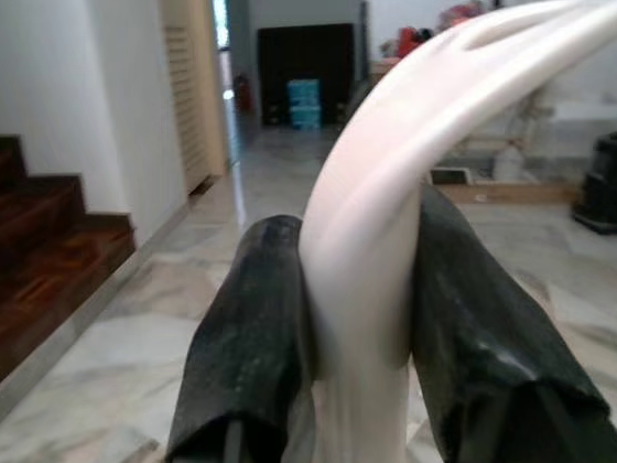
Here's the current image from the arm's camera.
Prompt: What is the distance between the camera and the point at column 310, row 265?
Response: 7.3 centimetres

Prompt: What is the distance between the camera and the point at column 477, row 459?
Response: 8.6 centimetres

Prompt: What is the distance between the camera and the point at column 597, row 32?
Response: 7.8 centimetres

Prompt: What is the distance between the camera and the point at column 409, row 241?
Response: 6.8 centimetres

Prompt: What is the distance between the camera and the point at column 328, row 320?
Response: 7.2 centimetres

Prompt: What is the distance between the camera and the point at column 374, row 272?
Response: 6.6 centimetres

